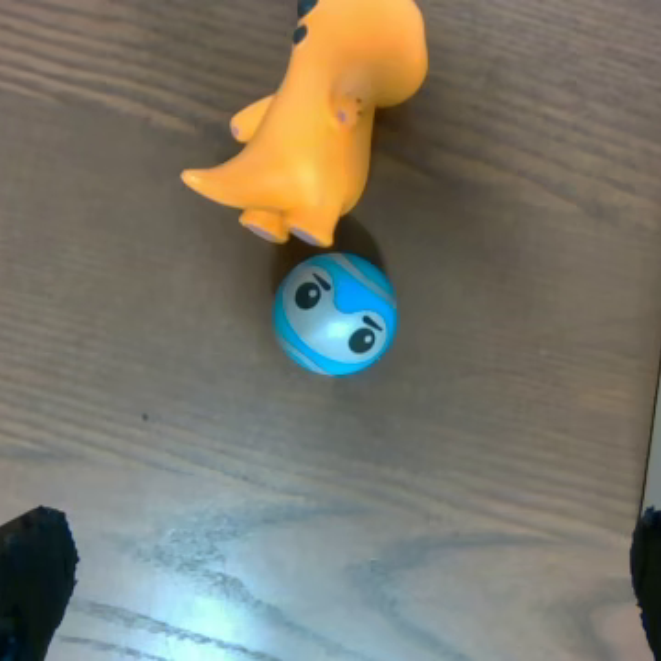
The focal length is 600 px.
I'm trying to figure out where the blue face ball is compared to the tips of the gripper fingers. Can you give me x, y, z in cm? The axes follow the camera: x right, y forward, z up. Answer: -0.4, 16.4, 3.9
Work out the vector from the gripper's fingertips to the orange dinosaur toy, giving x, y, z in cm along the camera axes x right, y forward, z up. Answer: -2.4, 17.3, 10.1
